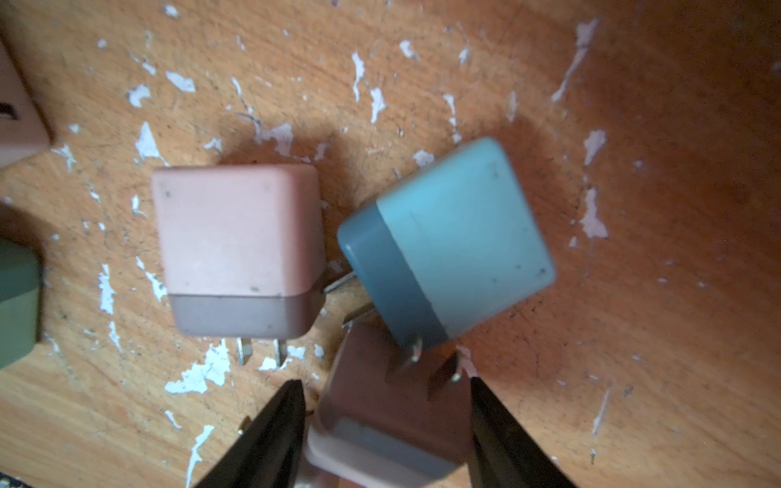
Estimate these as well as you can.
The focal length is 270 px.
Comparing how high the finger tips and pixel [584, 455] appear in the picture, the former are higher.
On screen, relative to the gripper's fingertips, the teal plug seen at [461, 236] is higher.
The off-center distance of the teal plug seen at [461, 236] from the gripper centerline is 19 mm to the right.
